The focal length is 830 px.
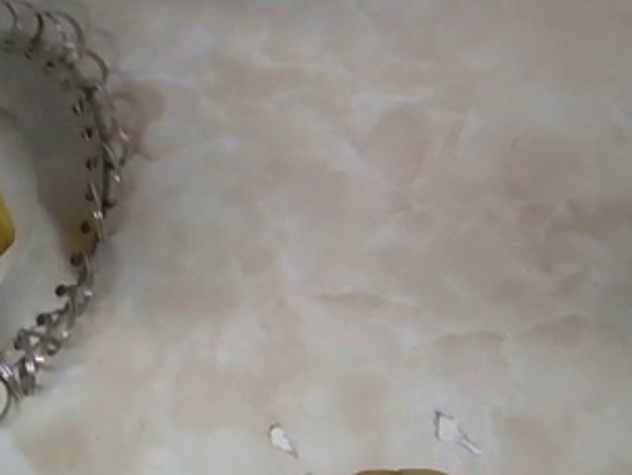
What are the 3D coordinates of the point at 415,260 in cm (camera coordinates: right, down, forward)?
(3.0, 0.7, 24.9)

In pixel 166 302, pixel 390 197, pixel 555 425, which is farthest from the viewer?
pixel 166 302

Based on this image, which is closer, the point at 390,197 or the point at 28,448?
the point at 390,197

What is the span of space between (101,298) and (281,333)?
0.07 m

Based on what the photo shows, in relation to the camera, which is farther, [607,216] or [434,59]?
[434,59]

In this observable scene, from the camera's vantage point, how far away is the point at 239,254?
0.27 metres

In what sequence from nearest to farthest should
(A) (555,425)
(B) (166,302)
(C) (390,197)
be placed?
(A) (555,425) < (C) (390,197) < (B) (166,302)

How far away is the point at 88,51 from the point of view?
1.018ft

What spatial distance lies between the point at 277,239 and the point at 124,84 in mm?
86

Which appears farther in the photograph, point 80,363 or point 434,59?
point 80,363

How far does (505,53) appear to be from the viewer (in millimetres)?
252

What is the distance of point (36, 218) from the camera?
30.1 centimetres

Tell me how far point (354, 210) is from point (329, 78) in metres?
0.05

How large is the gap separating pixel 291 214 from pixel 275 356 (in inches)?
1.78

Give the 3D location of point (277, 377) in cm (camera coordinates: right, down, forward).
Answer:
(-1.1, 4.3, 25.8)

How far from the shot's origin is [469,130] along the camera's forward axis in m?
0.25

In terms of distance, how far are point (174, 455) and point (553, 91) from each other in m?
0.16

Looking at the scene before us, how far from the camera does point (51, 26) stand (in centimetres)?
31.9

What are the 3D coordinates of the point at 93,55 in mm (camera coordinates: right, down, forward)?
(-81, -67, 309)

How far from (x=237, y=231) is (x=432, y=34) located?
0.09 m

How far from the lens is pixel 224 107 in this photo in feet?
0.93

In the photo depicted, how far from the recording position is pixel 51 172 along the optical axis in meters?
0.30

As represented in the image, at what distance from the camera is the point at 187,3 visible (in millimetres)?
300
